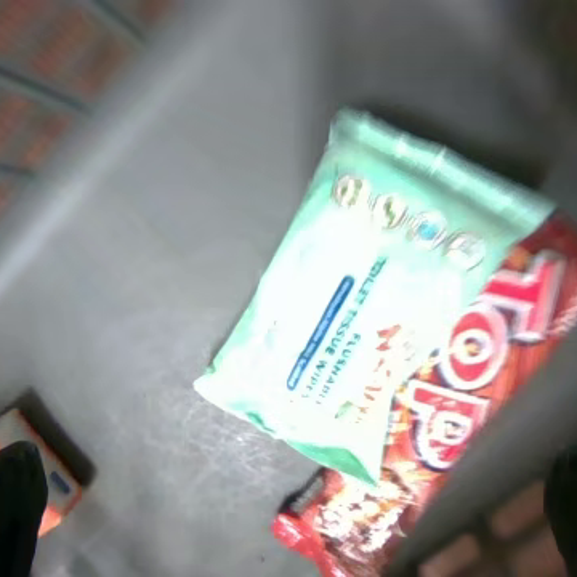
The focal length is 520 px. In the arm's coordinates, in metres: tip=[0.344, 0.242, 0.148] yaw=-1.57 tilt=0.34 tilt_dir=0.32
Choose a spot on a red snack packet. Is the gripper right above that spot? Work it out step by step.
Red snack packet: pixel (345, 520)
Where the gripper would land: (318, 340)
Offset right in the image ≈ 0.012 m
Offset up in the image ≈ -0.080 m
Image right, in the arm's axes = (cos(yaw), sin(yaw)) = (cos(-1.57), sin(-1.57)) = (0.001, -1.000)
Image up, in the arm's axes = (-sin(yaw), cos(yaw)) = (1.000, 0.001)
Move = offset right * image right + offset up * image up = 0.012 * (0.001, -1.000) + (-0.080) * (1.000, 0.001) = (-0.080, -0.012) m
New position = tip + move = (0.344, 0.242) + (-0.080, -0.012) = (0.264, 0.230) m
Length of the move = sqrt((-0.080)^2 + (-0.012)^2) = 0.081 m
Lined up (within 0.02 m)? 0.081 >= 0.02, so no
